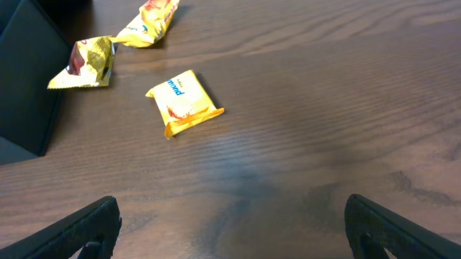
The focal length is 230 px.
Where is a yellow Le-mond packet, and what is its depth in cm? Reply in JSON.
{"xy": [184, 103], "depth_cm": 22.9}
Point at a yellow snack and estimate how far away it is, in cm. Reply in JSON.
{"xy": [145, 31], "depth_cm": 29.9}
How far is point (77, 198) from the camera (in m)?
0.211
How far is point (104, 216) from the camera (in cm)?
8.5
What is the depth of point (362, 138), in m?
0.217
